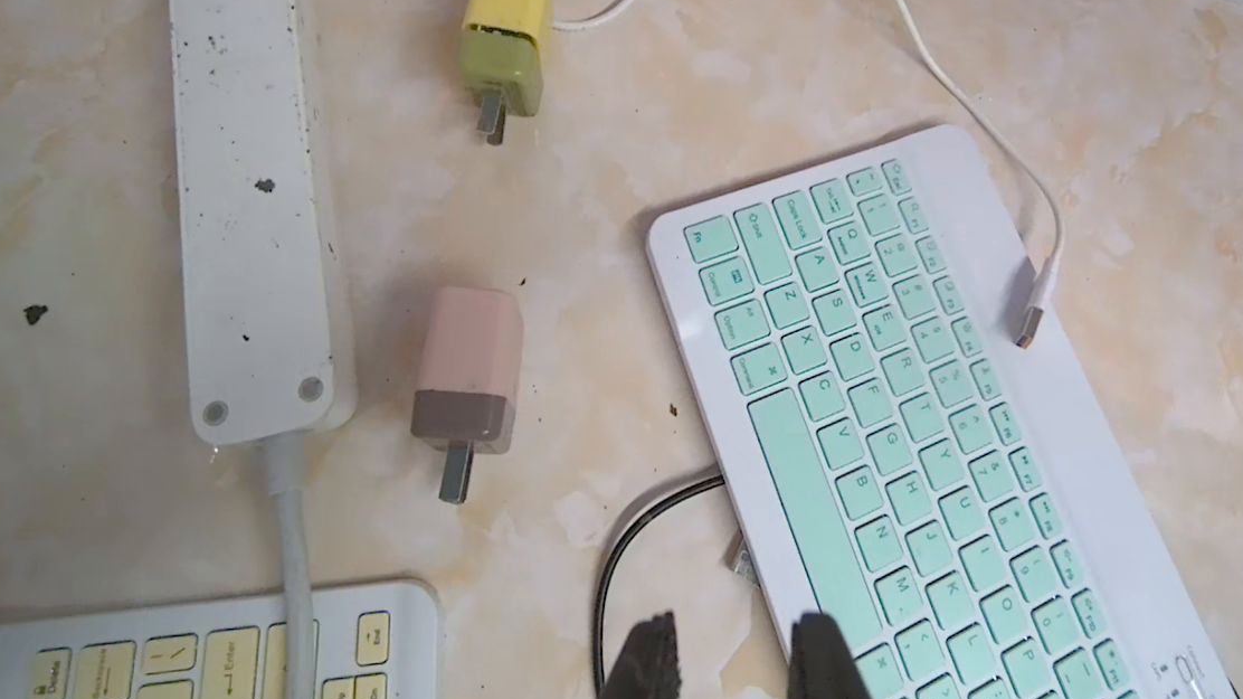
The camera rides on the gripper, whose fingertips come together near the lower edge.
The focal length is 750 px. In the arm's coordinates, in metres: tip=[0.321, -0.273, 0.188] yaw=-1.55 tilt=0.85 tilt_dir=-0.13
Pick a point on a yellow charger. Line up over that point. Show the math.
Yellow charger: at (505, 25)
Spot straight below the gripper: (640, 595)
Gap right in the picture ≈ -0.057 m
Gap up in the picture ≈ 0.176 m
Picture right, in the arm's axes = (cos(yaw), sin(yaw)) = (cos(-1.55), sin(-1.55)) = (0.021, -1.000)
Picture up, in the arm's axes = (-sin(yaw), cos(yaw)) = (1.000, 0.021)
Move = gap right × picture right + gap up × picture up = -0.057 × (0.021, -1.000) + 0.176 × (1.000, 0.021) = (0.175, 0.061) m
New position = tip + move = (0.321, -0.273) + (0.175, 0.061) = (0.496, -0.212) m
Distance to move = √(0.175² + 0.061²) = 0.185 m
Lined up before moving (within 0.02 m)? 0.185 ≥ 0.02, so no
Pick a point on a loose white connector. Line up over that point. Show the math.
Loose white connector: at (1033, 308)
Spot straight below the gripper: (640, 595)
Gap right in the picture ≈ 0.156 m
Gap up in the picture ≈ 0.100 m
Picture right, in the arm's axes = (cos(yaw), sin(yaw)) = (cos(-1.55), sin(-1.55)) = (0.021, -1.000)
Picture up, in the arm's axes = (-sin(yaw), cos(yaw)) = (1.000, 0.021)
Move = gap right × picture right + gap up × picture up = 0.156 × (0.021, -1.000) + 0.100 × (1.000, 0.021) = (0.103, -0.154) m
New position = tip + move = (0.321, -0.273) + (0.103, -0.154) = (0.424, -0.427) m
Distance to move = √(0.103² + (-0.154)²) = 0.185 m
Lined up before moving (within 0.02 m)? 0.185 ≥ 0.02, so no
